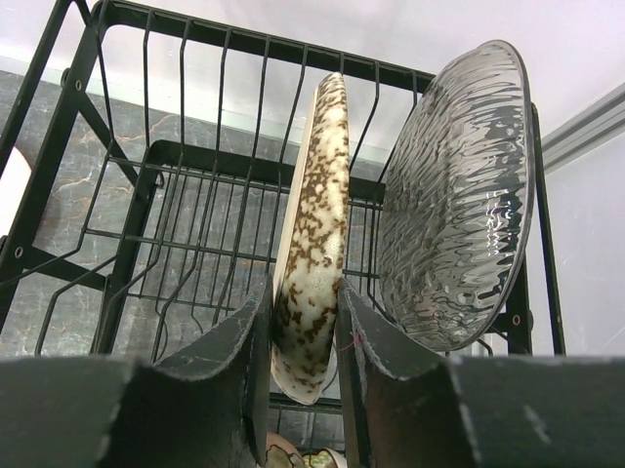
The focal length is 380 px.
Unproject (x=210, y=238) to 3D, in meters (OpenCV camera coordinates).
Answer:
(-0.114, 0.004, 0.436)

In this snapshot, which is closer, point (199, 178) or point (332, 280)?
point (332, 280)

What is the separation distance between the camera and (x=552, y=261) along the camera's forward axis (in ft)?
0.625

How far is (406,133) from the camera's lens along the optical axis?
0.737 ft

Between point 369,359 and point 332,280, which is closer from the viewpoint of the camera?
point 369,359

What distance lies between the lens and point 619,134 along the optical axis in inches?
15.08

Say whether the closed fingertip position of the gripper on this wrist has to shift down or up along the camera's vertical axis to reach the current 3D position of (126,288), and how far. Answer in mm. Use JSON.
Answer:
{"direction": "down", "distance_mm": 28}

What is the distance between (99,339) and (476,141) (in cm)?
32.2

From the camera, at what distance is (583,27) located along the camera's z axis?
31.9 centimetres

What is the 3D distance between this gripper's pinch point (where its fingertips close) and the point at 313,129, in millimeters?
63

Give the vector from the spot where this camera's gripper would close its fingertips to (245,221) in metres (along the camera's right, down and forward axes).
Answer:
(-0.075, -0.036, 0.301)

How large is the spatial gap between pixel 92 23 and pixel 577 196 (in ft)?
1.555

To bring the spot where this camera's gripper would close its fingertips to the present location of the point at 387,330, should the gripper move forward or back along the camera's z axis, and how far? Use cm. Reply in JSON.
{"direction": "back", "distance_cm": 5.5}

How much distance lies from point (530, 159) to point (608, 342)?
32.6 cm

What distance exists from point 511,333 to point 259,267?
0.280 m

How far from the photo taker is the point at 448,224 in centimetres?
14.5

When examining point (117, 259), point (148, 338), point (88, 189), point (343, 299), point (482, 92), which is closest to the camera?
point (343, 299)

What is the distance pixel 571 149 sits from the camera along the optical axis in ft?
1.411

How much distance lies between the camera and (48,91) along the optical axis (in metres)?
0.453

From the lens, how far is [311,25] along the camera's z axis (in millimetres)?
359

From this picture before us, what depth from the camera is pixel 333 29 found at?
359 mm

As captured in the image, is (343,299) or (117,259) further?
(117,259)

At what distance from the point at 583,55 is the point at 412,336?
33.6cm

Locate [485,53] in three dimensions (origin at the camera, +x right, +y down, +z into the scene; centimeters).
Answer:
(7.2, -7.5, 15.6)

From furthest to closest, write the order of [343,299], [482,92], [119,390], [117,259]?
[117,259]
[482,92]
[343,299]
[119,390]

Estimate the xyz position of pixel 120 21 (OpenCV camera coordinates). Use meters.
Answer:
(-0.111, -0.125, 0.221)

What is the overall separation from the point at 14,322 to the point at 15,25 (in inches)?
12.73
